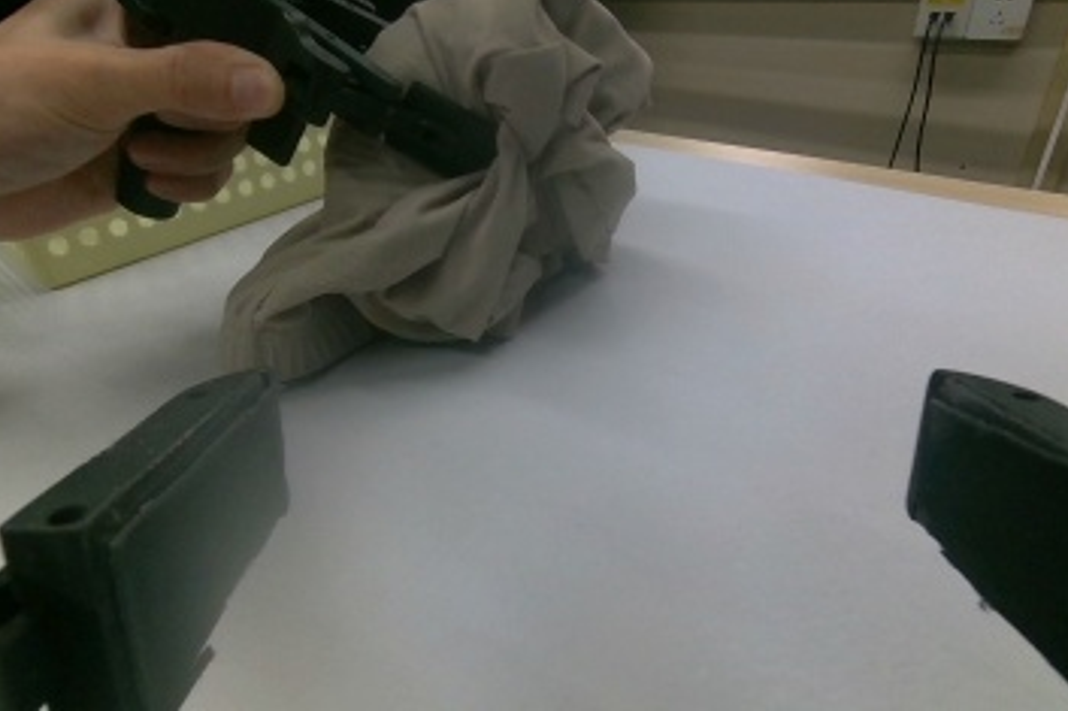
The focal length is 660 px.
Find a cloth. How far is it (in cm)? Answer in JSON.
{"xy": [416, 261], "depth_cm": 23.1}
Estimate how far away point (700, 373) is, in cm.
24.8
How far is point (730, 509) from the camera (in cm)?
19.2
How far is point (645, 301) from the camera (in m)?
0.30
